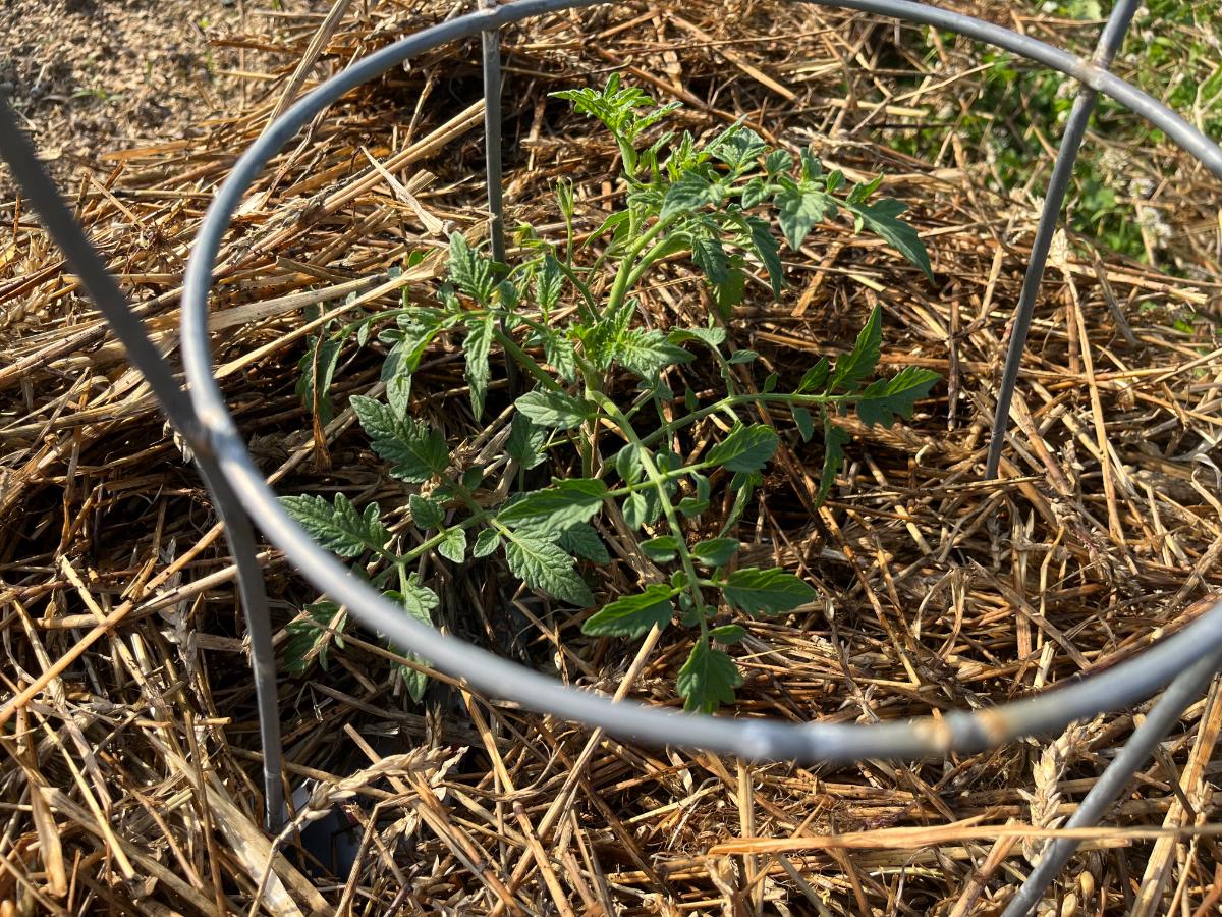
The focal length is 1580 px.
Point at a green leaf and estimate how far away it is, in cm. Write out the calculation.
Pixel: (423, 613)
Edges: (414, 574), (417, 702)
Size in pixels = √((417 − 414)² + (702 − 574)²) = 128 px
Actual size ≈ 4.9 cm
Distance from the camera = focal length × actual size / size in pixels = 1580 × 4.9 / 128 = 60.5 cm
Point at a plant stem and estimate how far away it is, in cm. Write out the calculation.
Pixel: (661, 499)
Edges: (603, 393), (708, 629)
Size in pixels = √((708 − 603)² + (629 − 393)²) = 258 px
Actual size ≈ 9.7 cm
Distance from the camera = focal length × actual size / size in pixels = 1580 × 9.7 / 258 = 59.4 cm
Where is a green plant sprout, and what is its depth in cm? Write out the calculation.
Pixel: (610, 410)
Edges: (297, 668), (835, 175)
Size in pixels = √((835 − 297)² + (668 − 175)²) = 730 px
Actual size ≈ 28.8 cm
Distance from the camera = focal length × actual size / size in pixels = 1580 × 28.8 / 730 = 62.3 cm
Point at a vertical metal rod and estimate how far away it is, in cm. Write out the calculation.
Pixel: (258, 635)
Edges: (214, 459), (283, 825)
Size in pixels = √((283 − 214)² + (825 − 459)²) = 372 px
Actual size ≈ 12.6 cm
Distance from the camera = focal length × actual size / size in pixels = 1580 × 12.6 / 372 = 53.5 cm
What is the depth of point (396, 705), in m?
0.66
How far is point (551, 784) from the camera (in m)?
0.63
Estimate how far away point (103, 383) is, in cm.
69.1
